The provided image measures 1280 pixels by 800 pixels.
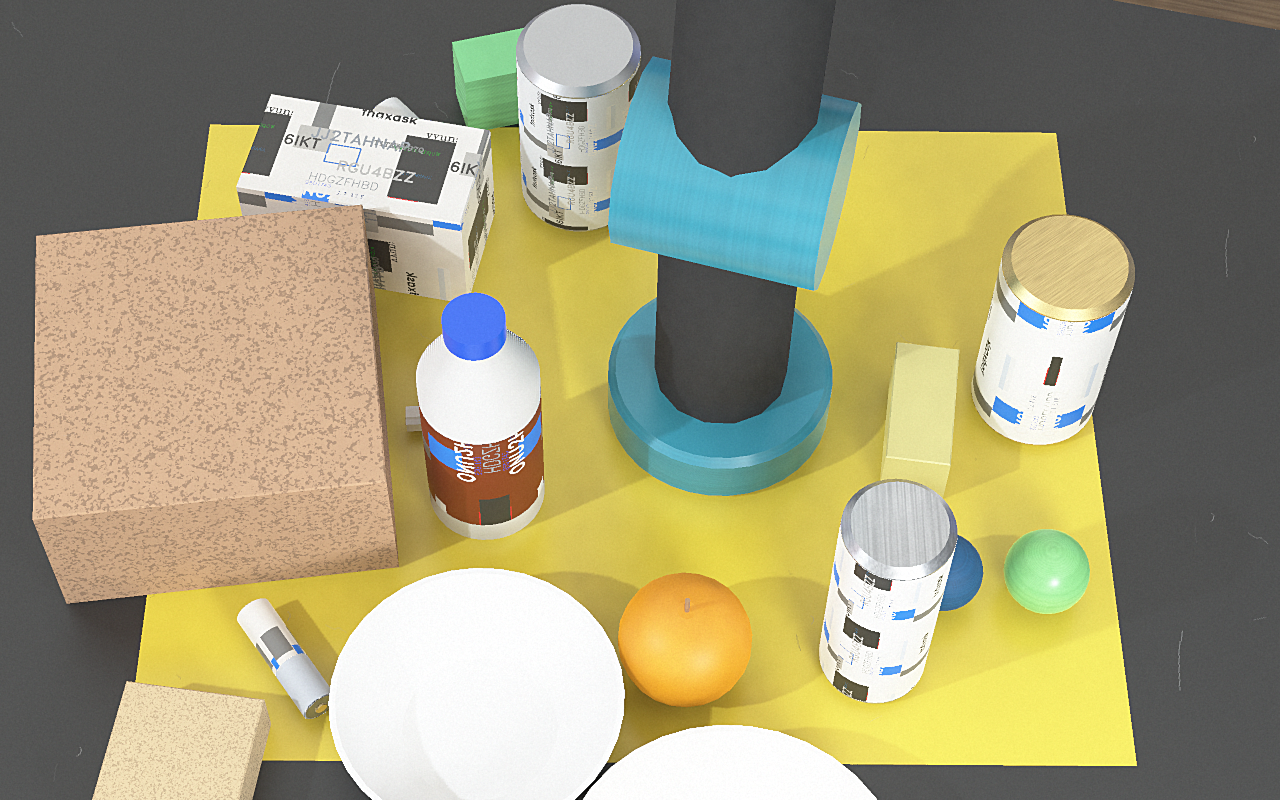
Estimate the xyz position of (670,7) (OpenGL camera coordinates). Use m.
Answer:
(0.018, 0.237, -1.395)

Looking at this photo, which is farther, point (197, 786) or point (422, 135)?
point (422, 135)

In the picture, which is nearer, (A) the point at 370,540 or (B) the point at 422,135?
(A) the point at 370,540

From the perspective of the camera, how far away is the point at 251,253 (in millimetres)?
1182

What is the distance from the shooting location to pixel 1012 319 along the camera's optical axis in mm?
1149

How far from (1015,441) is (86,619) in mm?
490

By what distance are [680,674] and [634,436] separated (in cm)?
14.9

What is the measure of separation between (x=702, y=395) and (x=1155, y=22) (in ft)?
1.39

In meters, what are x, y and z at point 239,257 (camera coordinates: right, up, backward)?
(-0.205, 0.073, -1.181)

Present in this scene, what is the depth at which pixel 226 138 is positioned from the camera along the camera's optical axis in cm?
133.4

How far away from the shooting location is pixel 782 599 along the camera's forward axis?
1.17 meters

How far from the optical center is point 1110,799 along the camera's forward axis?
1115 mm

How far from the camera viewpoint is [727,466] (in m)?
1.18

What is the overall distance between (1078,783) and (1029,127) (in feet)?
1.36

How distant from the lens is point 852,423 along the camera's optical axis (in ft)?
4.04

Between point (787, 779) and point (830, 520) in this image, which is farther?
point (830, 520)

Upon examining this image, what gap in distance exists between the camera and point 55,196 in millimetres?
1309
